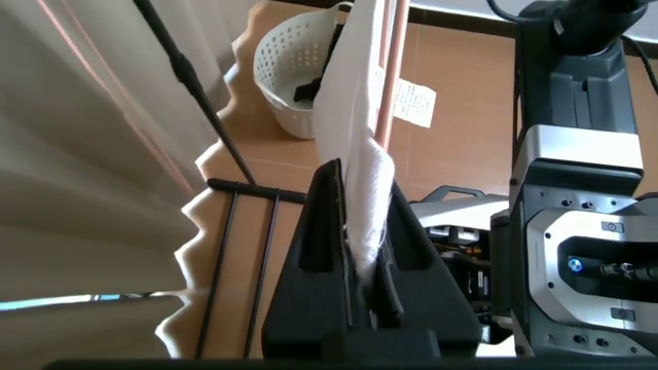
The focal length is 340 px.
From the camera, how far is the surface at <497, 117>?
1412 mm
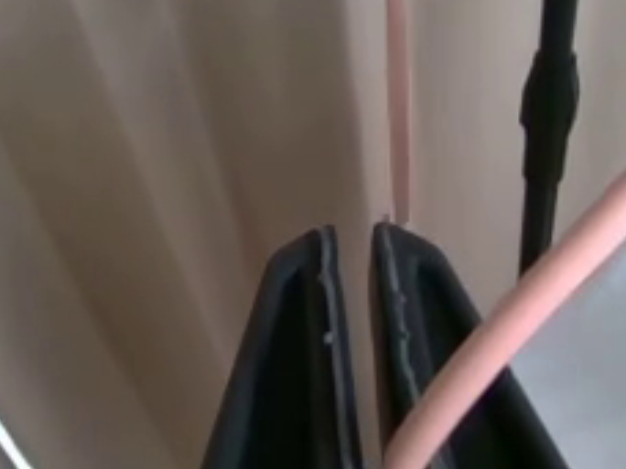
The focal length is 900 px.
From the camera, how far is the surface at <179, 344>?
816 mm
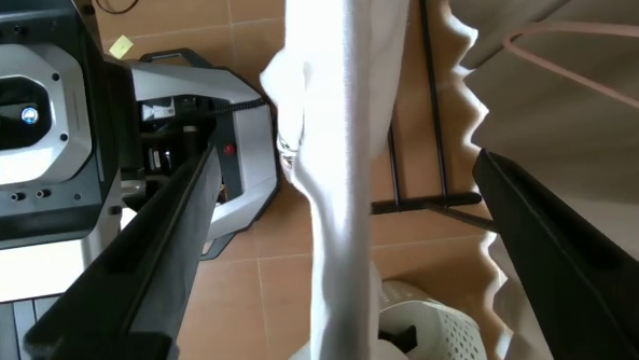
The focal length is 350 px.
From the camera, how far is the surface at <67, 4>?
344 mm
